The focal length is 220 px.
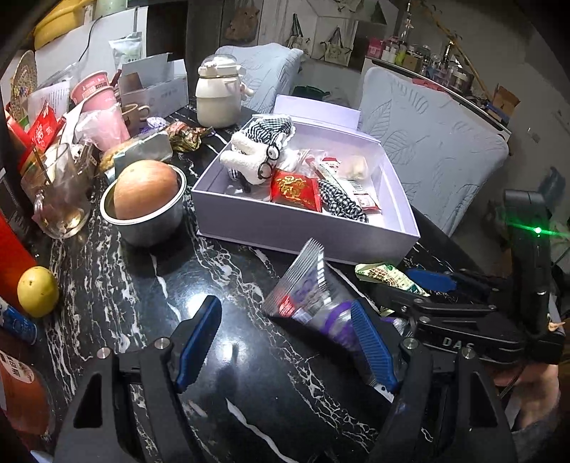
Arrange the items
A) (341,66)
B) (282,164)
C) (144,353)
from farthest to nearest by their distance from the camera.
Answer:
(341,66)
(282,164)
(144,353)

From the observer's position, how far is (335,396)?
13.7 centimetres

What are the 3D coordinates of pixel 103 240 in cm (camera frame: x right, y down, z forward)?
(-21.8, 0.0, 19.7)

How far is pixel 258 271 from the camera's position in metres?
0.204

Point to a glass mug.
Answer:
(60, 199)

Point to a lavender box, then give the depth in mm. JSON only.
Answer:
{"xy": [285, 228], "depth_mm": 197}

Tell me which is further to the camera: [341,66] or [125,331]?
[341,66]

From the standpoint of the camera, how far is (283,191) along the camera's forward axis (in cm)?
24.1

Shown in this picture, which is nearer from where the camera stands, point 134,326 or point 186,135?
point 134,326

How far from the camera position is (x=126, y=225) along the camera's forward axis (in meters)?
0.156

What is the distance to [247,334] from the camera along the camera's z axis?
0.539 feet

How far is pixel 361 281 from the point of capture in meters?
0.210

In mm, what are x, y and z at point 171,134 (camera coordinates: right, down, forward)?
(-194, -184, 308)

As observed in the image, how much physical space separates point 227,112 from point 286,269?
0.350 metres

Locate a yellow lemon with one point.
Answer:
[37, 292]

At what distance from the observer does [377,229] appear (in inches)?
7.12

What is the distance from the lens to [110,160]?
23.3 centimetres

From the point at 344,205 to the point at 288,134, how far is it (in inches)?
5.82

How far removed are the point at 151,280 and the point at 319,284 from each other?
0.509 ft

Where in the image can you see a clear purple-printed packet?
(314, 292)

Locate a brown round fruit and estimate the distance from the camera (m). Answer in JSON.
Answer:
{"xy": [145, 199], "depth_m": 0.161}

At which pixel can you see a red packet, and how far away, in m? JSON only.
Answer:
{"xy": [296, 190], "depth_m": 0.242}

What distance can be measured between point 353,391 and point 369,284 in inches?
4.25
